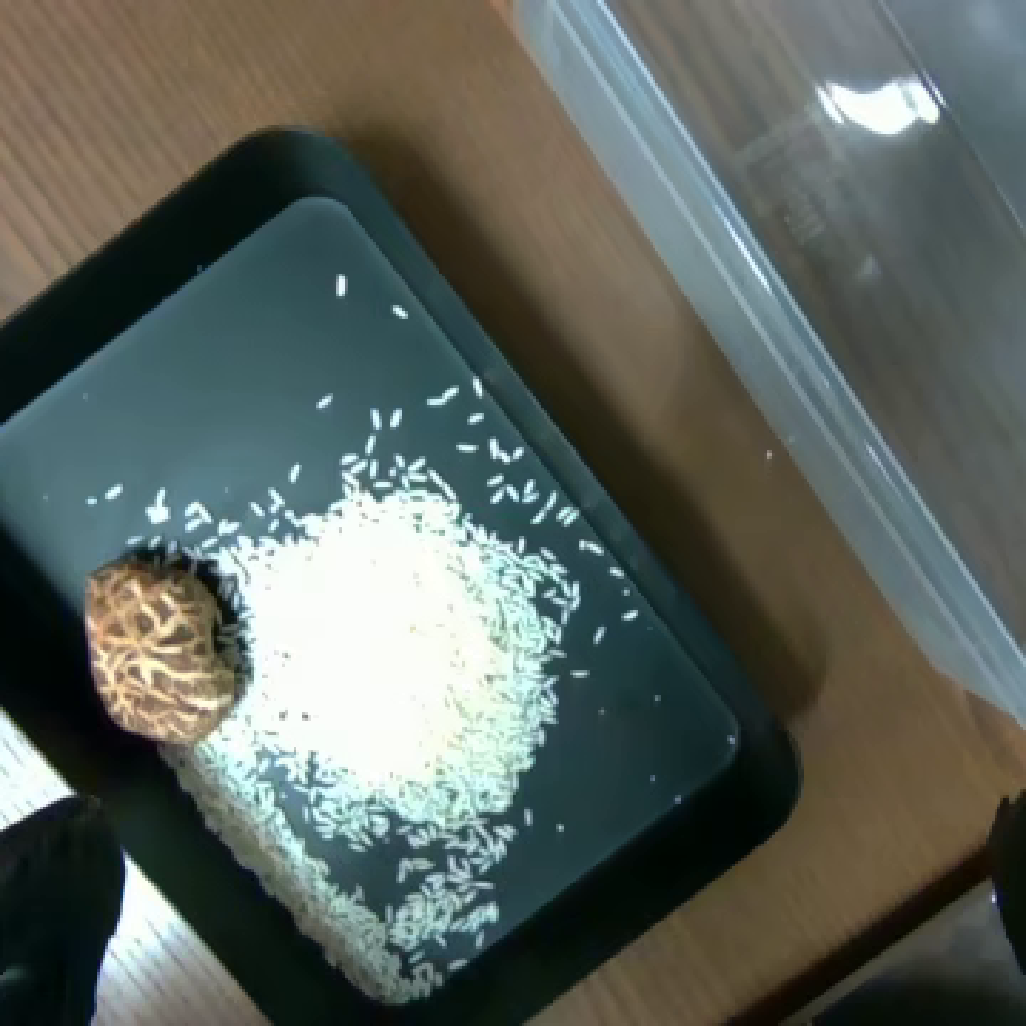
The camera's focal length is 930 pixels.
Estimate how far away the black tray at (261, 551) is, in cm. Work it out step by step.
True size ≈ 28.4 cm
Edge pixels: (57, 285), (583, 971)
Size in the image = √((583 − 57)² + (971 − 285)²) = 864 px
Distance = focal length × true size / size in the image = 930 × 28.4 / 864 = 30.6 cm
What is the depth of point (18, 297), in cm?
30.9
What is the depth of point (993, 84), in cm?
31.1
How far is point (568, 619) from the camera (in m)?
0.328
